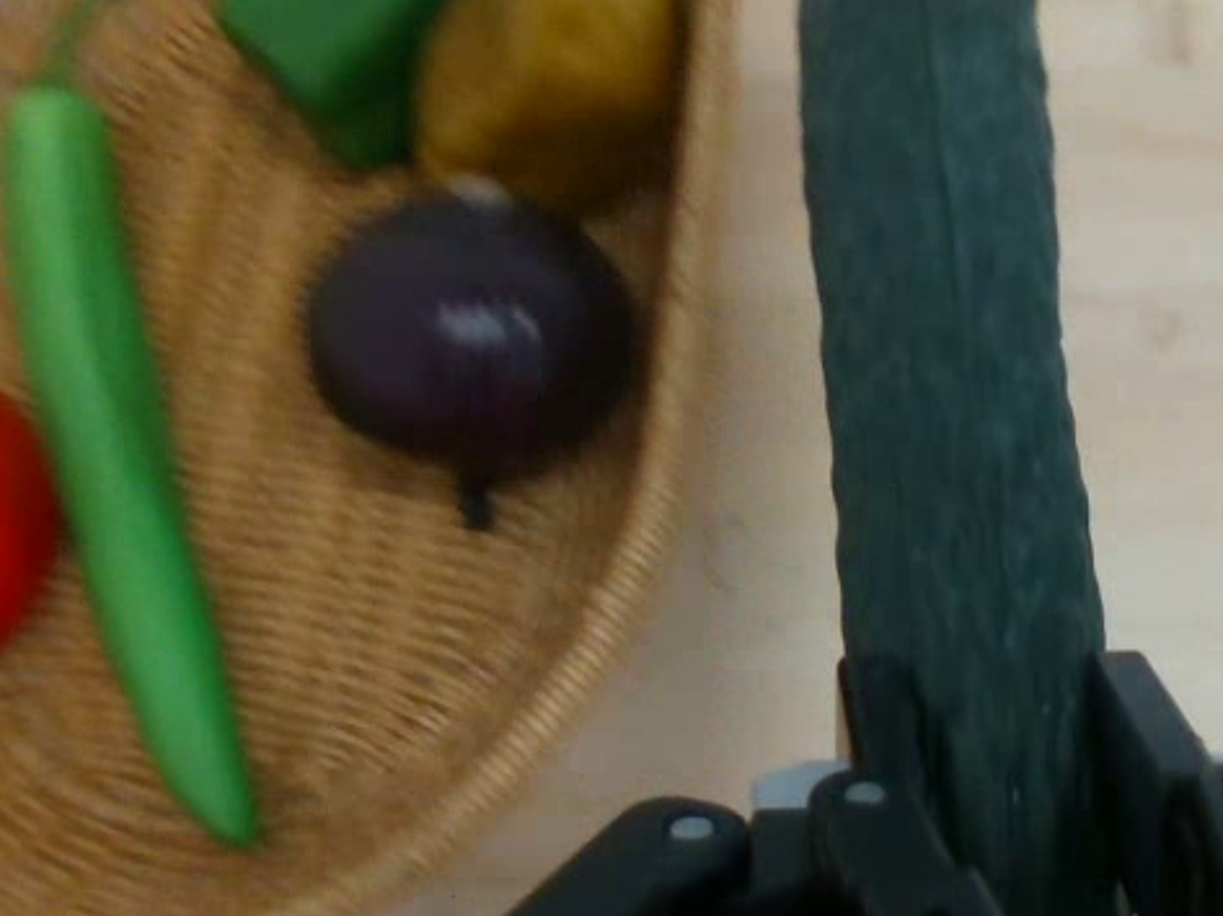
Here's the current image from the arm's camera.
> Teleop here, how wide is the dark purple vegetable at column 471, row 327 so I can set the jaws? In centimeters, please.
7.2 centimeters
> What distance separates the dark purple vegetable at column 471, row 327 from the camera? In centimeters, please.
35.9 centimeters
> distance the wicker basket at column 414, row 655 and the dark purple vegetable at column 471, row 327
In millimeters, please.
99 millimeters
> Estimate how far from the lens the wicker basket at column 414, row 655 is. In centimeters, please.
41.3 centimeters
